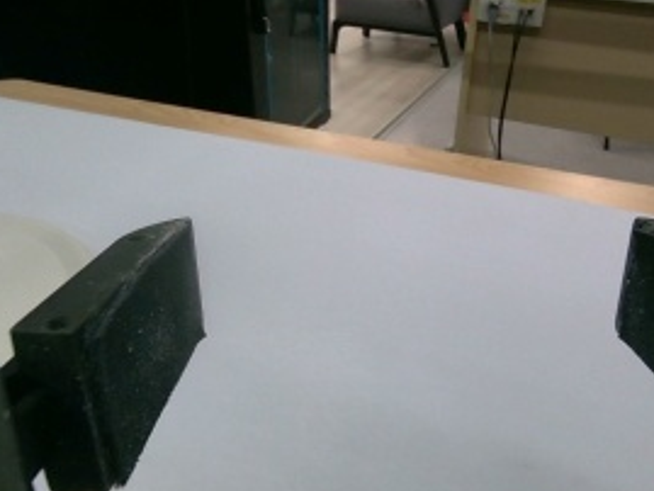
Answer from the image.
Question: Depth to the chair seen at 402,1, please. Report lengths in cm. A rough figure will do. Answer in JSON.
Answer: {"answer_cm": 319}

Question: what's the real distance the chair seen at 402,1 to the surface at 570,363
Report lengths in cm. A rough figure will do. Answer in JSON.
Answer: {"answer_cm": 336}

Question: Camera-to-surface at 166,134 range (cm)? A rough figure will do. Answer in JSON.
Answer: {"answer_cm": 48}

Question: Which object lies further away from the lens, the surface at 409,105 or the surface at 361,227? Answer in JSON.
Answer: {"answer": "surface at 409,105"}

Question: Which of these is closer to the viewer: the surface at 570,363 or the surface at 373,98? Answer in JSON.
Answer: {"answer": "surface at 570,363"}

